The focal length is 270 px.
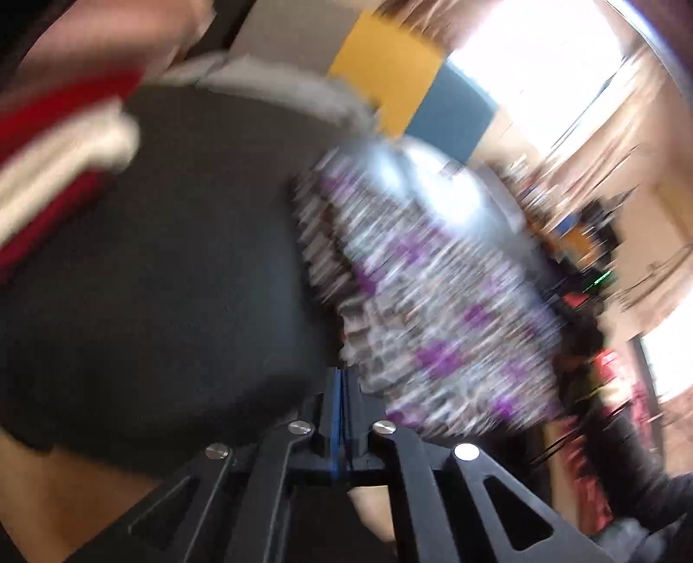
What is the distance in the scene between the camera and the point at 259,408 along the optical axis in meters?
0.119

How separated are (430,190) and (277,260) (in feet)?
1.089

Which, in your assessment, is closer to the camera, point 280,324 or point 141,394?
point 141,394

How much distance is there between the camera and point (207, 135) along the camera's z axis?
198 millimetres

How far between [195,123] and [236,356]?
0.245 m

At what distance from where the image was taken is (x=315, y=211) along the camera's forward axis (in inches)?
8.15

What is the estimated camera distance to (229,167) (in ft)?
0.626

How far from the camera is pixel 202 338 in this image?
121 millimetres

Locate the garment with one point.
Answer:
[433, 295]

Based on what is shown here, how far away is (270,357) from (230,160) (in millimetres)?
175

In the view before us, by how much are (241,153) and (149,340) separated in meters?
0.186

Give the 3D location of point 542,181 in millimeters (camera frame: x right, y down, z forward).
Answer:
(1438, -850, 1342)

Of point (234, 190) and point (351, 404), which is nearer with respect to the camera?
point (351, 404)

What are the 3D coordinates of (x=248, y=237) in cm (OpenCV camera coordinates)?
(-6.1, -4.3, 16.7)

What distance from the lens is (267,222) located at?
18.1 centimetres

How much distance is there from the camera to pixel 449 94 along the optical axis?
0.760 meters

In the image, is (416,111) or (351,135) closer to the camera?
(351,135)

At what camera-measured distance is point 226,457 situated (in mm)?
61
